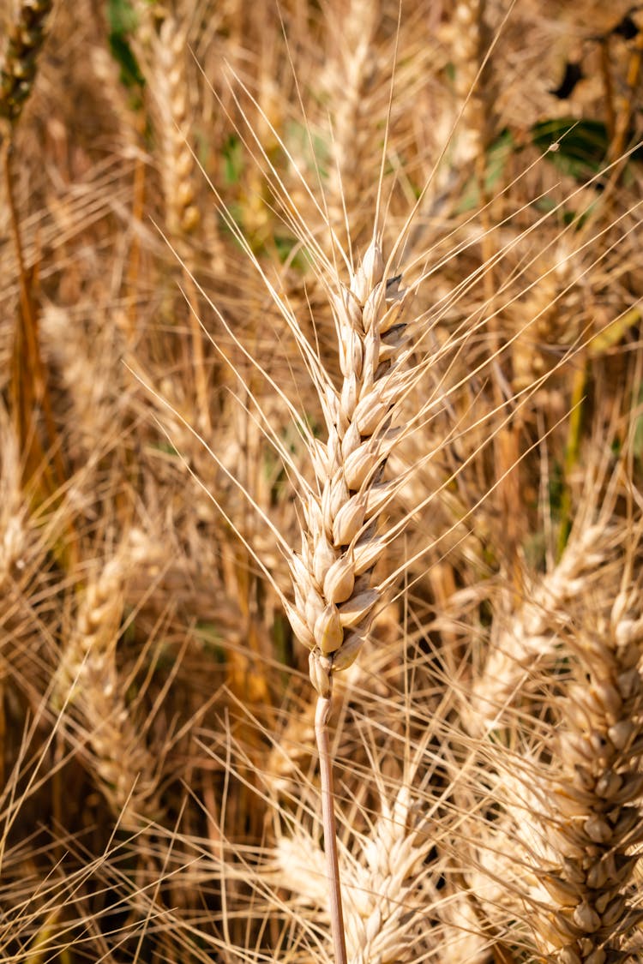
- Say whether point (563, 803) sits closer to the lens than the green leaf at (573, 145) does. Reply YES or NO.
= YES
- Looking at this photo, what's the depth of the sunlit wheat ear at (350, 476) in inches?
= 12.1
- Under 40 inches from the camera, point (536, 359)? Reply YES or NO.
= YES
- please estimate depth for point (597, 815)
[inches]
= 12.1
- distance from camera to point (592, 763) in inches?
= 12.1
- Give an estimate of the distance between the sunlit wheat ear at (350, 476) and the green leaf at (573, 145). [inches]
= 11.2
